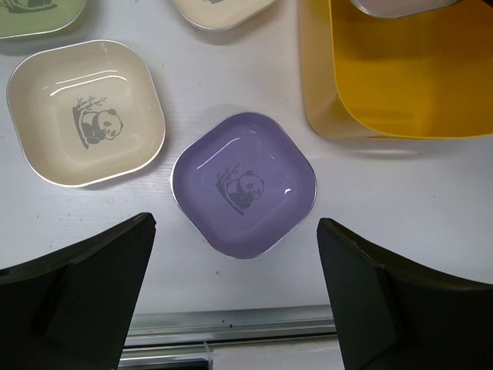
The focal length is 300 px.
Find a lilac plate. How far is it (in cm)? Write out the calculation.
Position in the image: (243, 184)
Endpoints: (195, 225), (294, 144)
Span in pixels = √((294 − 195)² + (225 − 144)²) = 128 px
Actual span ≈ 14.5 cm
Distance = focal length × actual span / span in pixels = 300 × 14.5 / 128 = 34.0 cm
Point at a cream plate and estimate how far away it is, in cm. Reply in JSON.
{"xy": [86, 112], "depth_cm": 34.0}
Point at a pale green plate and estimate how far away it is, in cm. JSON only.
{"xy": [23, 17], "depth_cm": 33.1}
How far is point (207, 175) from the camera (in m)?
0.360
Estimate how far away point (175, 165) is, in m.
0.326
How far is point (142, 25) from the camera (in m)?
0.353
